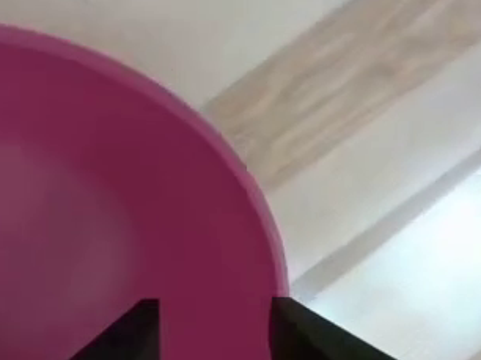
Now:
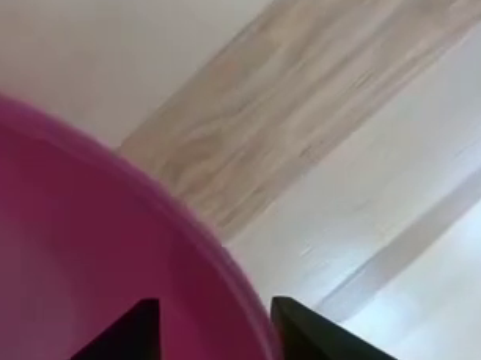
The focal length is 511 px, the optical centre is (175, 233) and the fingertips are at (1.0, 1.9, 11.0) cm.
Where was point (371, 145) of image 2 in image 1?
[335, 168]
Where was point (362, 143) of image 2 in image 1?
[328, 166]
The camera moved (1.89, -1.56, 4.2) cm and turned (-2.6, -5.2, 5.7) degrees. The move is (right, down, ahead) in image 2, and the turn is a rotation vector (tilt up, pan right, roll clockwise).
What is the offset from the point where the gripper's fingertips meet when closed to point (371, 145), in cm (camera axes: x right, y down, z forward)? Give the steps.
Same point in image 1: (335, 168)
Lens distortion: small
With the camera's turn undone = (335, 168) rotated by (2.6, 5.2, -5.7) degrees = (380, 123)
Shift in y = 123 − 145 = -22 px
Pixels from centre = 123 − 233 = -110 px
Depth = (focal length × move down − pixels from centre × move ahead) / shift = (511 × (-1.56) − (-110) × 4.2) / (-22) = (-797.16 − (-462)) / (-22) = -335.16 / (-22) = 15.2 cm
Right of the camera = (x − centre x) × depth / focal length = (371 − 175) × 15.2 / 511 = 5.8 cm
Down from the camera = (y − centre y) × depth / focal length = (145 − 233) × 15.2 / 511 = -2.6 cm
Offset = (right, down, depth) − fingertips = (5.8, -2.6, 15.2) − (1.0, 1.9, 11.0) = (4.8, -4.5, 4.2) cm
Between the fingers? no
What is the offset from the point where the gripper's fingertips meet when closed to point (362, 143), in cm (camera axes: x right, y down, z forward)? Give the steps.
Same point in image 1: (328, 166)
Lens distortion: small
With the camera's turn undone = (328, 166) rotated by (2.6, 5.2, -5.7) degrees = (372, 122)
Shift in y = 122 − 143 = -21 px
Pixels from centre = 122 − 233 = -111 px
Depth = (focal length × move down − pixels from centre × move ahead) / shift = (511 × (-1.56) − (-111) × 4.2) / (-21) = (-797.16 − (-466.2)) / (-21) = -330.96 / (-21) = 15.8 cm
Right of the camera = (x − centre x) × depth / focal length = (362 − 175) × 15.8 / 511 = 5.8 cm
Down from the camera = (y − centre y) × depth / focal length = (143 − 233) × 15.8 / 511 = -2.8 cm
Offset = (right, down, depth) − fingertips = (5.8, -2.8, 15.8) − (1.0, 1.9, 11.0) = (4.8, -4.7, 4.8) cm
Between the fingers? no
